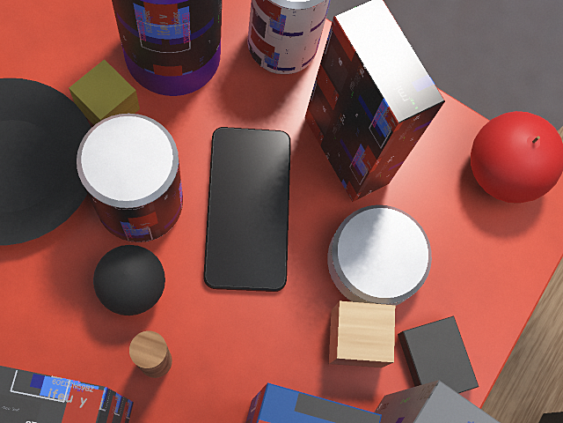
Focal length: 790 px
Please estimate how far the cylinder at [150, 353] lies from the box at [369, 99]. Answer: 0.240 m.
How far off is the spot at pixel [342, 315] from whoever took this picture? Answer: 0.624 m.
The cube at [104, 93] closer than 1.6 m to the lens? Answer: Yep.
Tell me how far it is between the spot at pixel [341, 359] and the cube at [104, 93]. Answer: 0.297 m.
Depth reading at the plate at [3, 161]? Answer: 0.678 m.
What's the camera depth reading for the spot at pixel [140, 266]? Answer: 0.612 m.
